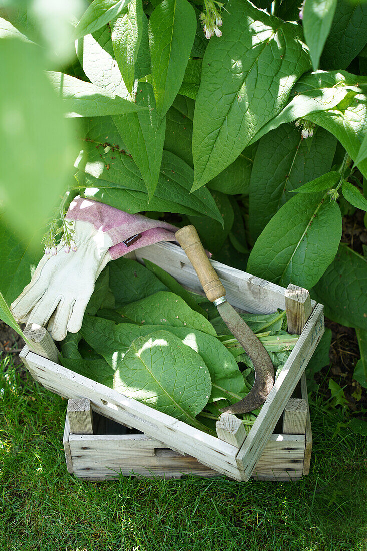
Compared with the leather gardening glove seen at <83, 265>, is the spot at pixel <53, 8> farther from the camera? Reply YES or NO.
NO
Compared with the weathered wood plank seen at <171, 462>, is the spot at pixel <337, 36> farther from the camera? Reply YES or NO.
NO
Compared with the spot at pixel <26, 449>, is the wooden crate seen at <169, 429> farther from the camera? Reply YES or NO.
NO
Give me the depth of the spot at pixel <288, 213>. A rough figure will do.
Its depth is about 97 centimeters.
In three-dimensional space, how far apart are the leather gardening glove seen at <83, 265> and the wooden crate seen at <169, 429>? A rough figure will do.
Close to 29 centimeters.
